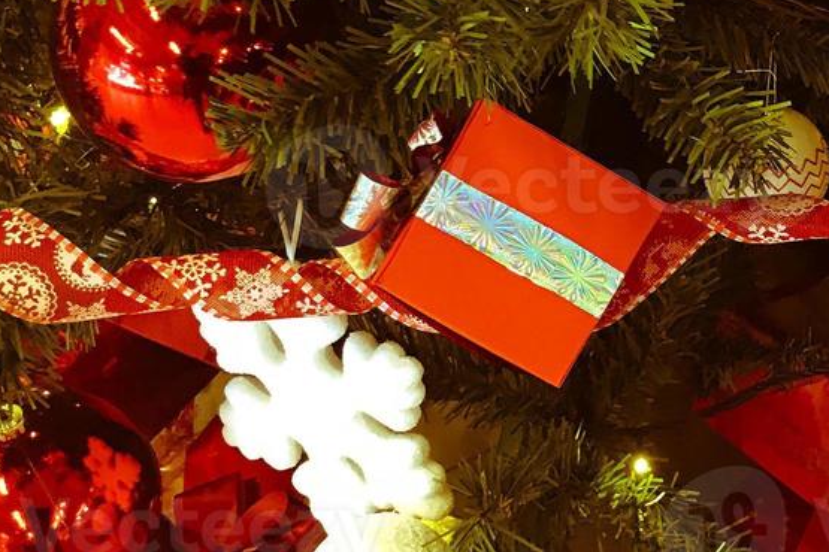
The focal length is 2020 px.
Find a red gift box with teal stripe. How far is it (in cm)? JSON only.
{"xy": [517, 242], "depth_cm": 65.2}
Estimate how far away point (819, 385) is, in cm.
93.5
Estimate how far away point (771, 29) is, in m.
0.733
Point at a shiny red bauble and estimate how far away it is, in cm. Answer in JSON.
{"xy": [39, 509], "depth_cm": 80.1}
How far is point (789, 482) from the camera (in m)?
0.970
